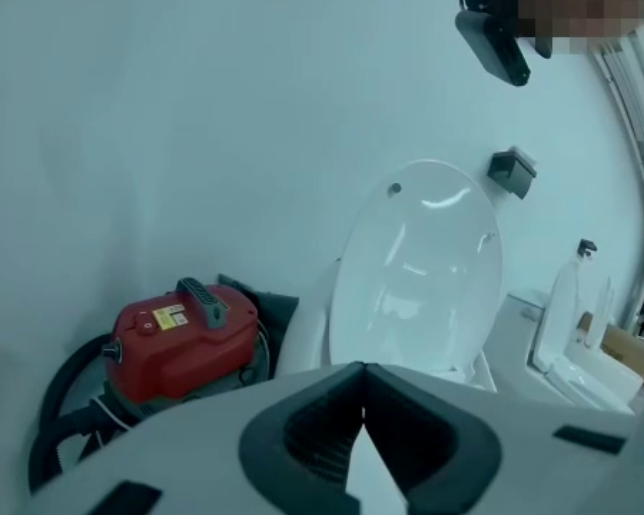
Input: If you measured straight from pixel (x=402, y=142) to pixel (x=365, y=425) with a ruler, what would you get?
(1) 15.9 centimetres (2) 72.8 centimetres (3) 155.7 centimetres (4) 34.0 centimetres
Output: (2) 72.8 centimetres
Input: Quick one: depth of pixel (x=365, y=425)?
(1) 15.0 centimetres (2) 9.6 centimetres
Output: (2) 9.6 centimetres
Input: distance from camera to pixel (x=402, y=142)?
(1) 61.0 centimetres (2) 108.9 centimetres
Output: (1) 61.0 centimetres
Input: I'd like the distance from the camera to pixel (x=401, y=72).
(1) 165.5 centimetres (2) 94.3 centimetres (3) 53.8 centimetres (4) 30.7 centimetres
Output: (3) 53.8 centimetres
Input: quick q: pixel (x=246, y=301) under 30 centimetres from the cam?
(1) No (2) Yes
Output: (1) No
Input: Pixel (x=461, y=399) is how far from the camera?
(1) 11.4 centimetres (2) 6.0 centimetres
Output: (2) 6.0 centimetres
